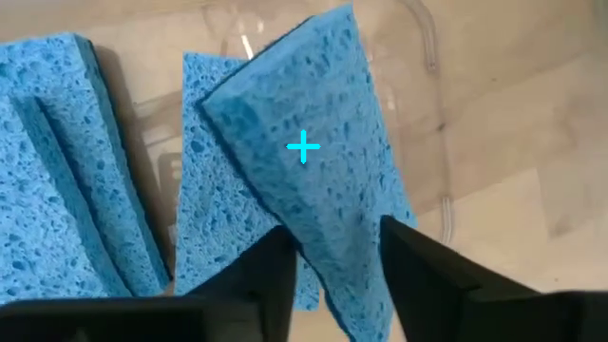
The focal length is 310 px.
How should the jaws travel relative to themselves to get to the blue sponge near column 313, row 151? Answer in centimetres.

0.8 cm left, 3.1 cm up, 0.9 cm back

